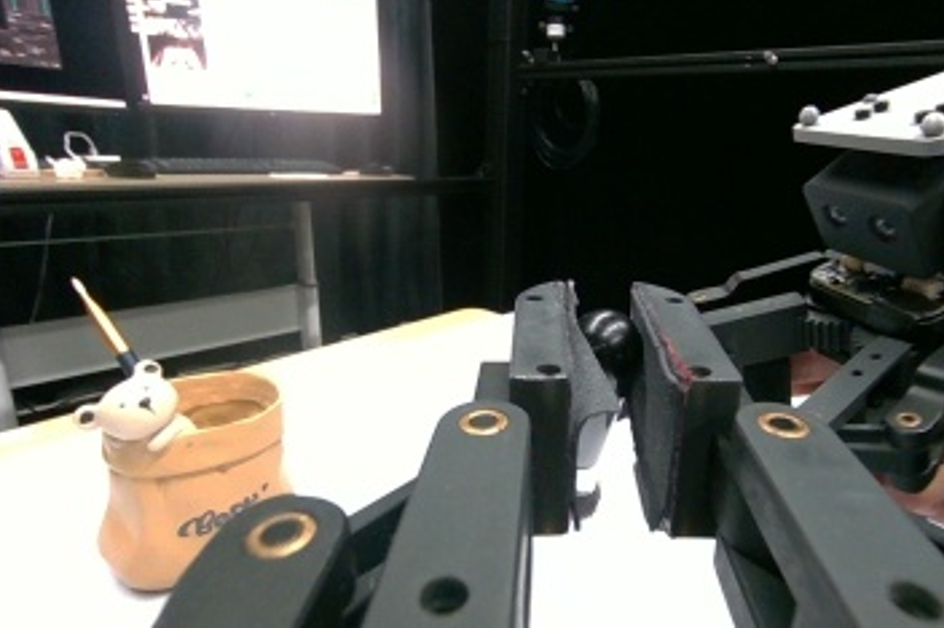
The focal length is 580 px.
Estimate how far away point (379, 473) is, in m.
0.365
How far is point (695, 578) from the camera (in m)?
0.289
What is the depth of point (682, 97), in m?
1.331
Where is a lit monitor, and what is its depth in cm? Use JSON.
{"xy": [256, 46], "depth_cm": 160.9}
